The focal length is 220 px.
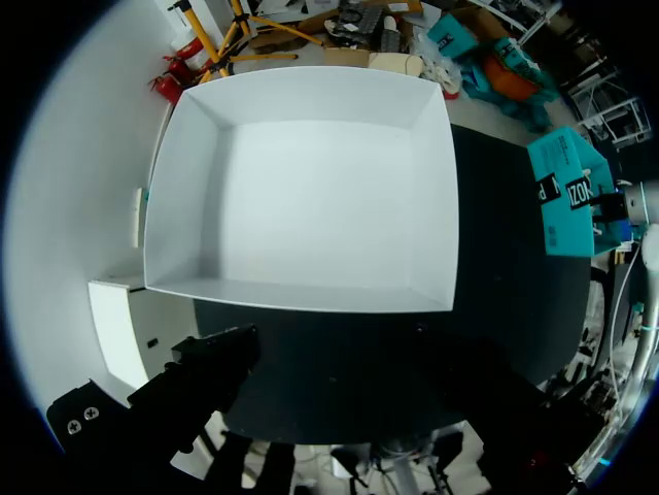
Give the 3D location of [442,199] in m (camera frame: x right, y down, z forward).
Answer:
(0.130, -0.065, 0.237)

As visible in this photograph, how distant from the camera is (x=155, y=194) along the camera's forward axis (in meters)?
0.213

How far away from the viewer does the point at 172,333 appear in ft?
3.237

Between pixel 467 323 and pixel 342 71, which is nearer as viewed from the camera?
pixel 342 71

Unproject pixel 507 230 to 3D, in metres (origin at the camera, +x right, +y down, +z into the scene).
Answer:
(0.357, -0.047, 0.348)

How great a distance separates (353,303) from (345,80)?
29.1cm

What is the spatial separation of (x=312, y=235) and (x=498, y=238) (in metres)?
0.365

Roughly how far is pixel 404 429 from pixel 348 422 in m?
0.135

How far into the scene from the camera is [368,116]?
31.8 cm

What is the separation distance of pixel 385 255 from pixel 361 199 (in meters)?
0.098

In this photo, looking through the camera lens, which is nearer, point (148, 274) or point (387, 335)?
point (148, 274)

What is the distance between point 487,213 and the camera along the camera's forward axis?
13.66 inches

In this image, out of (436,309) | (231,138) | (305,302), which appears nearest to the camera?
(436,309)

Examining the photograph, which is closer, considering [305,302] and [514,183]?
[305,302]

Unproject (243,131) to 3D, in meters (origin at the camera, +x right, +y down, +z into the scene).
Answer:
(-0.174, -0.230, 0.340)

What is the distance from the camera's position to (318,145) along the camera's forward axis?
0.342m

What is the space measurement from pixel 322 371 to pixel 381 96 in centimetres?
46.1

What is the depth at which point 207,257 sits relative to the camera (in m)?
0.343

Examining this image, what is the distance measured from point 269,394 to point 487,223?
0.541m

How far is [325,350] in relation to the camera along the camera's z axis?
34.6 cm

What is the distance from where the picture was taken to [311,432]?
349 millimetres

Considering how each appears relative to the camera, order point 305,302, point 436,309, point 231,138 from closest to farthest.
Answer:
point 436,309 < point 305,302 < point 231,138

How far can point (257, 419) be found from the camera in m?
0.348
